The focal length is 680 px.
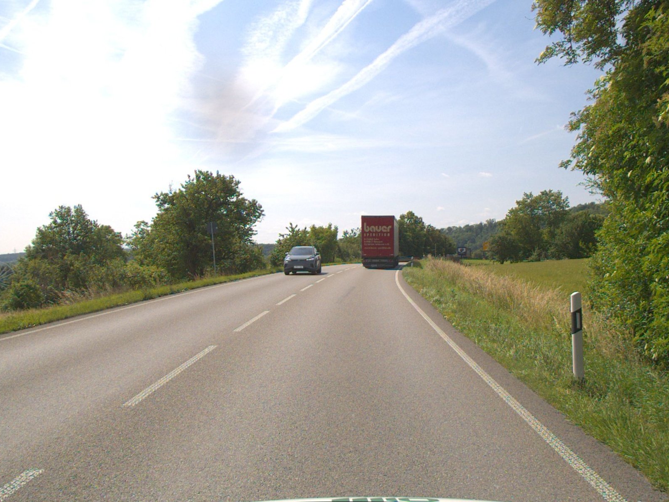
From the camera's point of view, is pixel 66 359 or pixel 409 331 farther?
pixel 409 331

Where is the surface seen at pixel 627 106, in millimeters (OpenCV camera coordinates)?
(4041, -1901, 9207)

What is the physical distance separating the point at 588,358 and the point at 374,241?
139ft

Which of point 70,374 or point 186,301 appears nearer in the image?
point 70,374

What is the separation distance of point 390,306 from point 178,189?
32.9 meters

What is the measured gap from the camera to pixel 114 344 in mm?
10629

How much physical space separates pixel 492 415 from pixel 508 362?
2888 mm

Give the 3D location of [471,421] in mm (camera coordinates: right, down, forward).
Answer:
(1229, 1448, 6020)

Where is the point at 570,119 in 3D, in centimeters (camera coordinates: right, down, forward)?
(412, -219, 1169)

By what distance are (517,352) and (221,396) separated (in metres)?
4.35

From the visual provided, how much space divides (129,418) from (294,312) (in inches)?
390

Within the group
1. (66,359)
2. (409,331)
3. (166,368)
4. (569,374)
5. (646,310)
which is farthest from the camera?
(409,331)

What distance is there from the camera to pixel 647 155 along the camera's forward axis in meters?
8.84

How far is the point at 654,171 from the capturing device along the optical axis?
7830 mm

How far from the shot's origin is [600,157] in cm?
993

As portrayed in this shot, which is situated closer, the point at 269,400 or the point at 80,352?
the point at 269,400

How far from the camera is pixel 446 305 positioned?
1648cm

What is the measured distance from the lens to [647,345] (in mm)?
9426

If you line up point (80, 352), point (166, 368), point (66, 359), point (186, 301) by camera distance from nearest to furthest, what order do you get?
point (166, 368), point (66, 359), point (80, 352), point (186, 301)

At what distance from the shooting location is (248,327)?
1280 centimetres

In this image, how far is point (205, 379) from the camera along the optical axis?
7835mm

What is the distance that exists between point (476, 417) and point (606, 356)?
3.40 metres

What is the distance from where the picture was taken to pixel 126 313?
1601 centimetres
